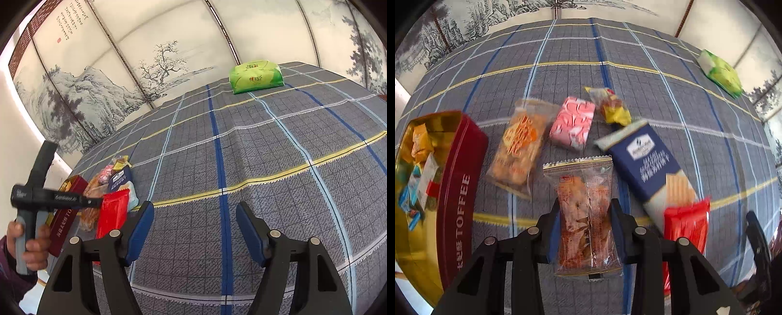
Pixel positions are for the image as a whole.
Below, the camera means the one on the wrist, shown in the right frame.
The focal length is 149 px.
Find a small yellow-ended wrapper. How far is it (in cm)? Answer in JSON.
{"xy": [611, 106], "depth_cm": 13.7}
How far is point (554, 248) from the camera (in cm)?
7.5
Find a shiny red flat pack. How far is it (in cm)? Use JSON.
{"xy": [685, 227], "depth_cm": 9.9}
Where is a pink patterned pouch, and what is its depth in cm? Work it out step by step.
Location: (572, 122)
Endpoints: (556, 117), (590, 128)
Apparent span = sqrt((590 - 556)**2 + (128 - 117)**2) = 36 px
Actual span ~ 3.2 cm
Depth = focal length * actual span / apparent span = 149 * 3.2 / 36 = 13.2 cm
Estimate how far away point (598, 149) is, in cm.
14.6
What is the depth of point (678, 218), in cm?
10.0
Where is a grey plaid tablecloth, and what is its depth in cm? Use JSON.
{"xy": [612, 73], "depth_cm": 18.6}
